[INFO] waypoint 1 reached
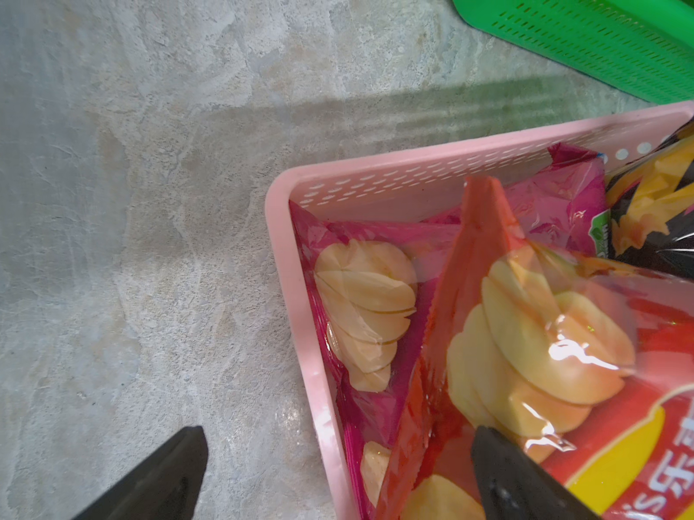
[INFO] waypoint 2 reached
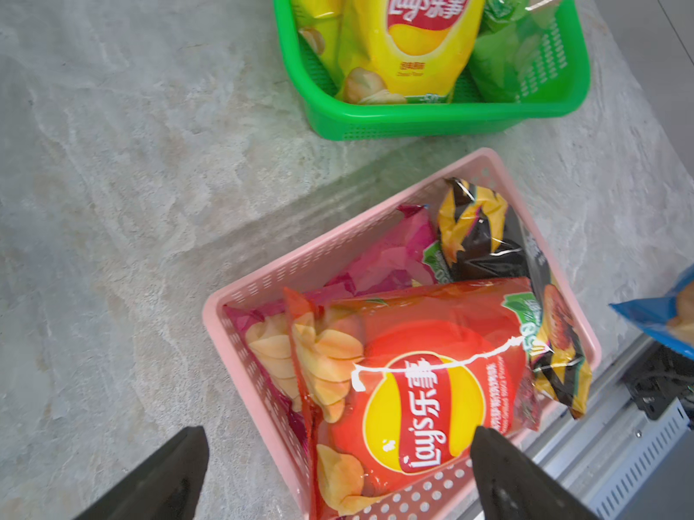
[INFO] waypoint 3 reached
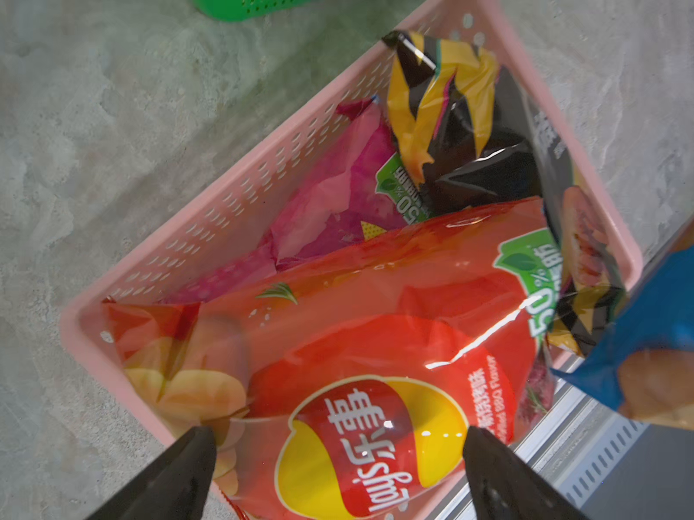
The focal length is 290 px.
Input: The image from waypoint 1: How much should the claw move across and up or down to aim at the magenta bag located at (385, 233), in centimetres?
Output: 2.3 to the right, 3.5 up
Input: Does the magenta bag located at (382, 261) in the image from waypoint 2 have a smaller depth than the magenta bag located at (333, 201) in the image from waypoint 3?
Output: No.
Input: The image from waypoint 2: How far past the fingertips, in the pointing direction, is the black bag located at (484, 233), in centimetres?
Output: 17.1
